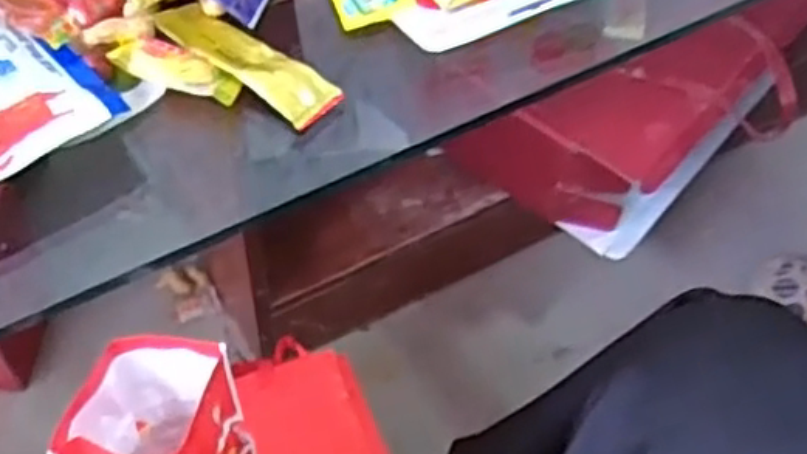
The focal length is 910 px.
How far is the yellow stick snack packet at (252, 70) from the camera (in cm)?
46.9
